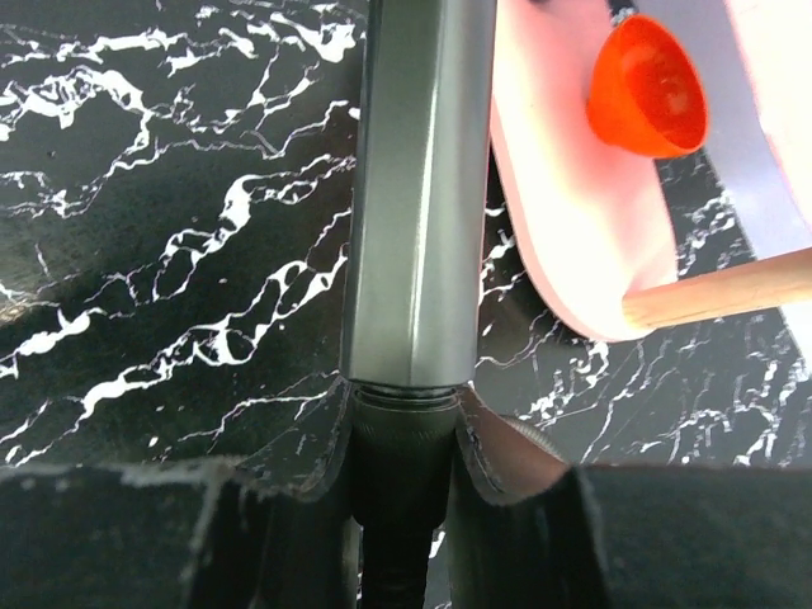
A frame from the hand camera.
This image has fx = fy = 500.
- nearest fingertip candidate the grey bar at pixel (415,246) vs the orange cup at pixel (655,81): the grey bar
